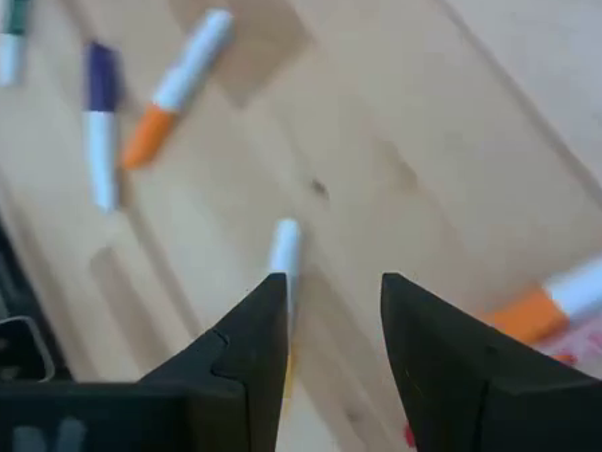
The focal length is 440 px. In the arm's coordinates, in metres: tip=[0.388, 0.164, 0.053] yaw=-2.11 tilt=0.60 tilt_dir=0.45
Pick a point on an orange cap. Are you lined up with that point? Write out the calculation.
Orange cap: pixel (534, 318)
Spot straight below the gripper: (401, 256)
Gap right in the picture ≈ 0.044 m
Gap up in the picture ≈ -0.015 m
Picture right, in the arm's axes = (cos(yaw), sin(yaw)) = (cos(-2.11), sin(-2.11)) = (-0.513, -0.858)
Picture up, in the arm's axes = (-sin(yaw), cos(yaw)) = (0.858, -0.513)
Move = gap right × picture right + gap up × picture up = 0.044 × (-0.513, -0.858) + (-0.015) × (0.858, -0.513) = (-0.035, -0.030) m
Target = tip + move = (0.388, 0.164) + (-0.035, -0.030) = (0.353, 0.134) m
Distance to move = √((-0.035)² + (-0.030)²) = 0.046 m
Lined up (within 0.02 m)? 0.046 ≥ 0.02, so no
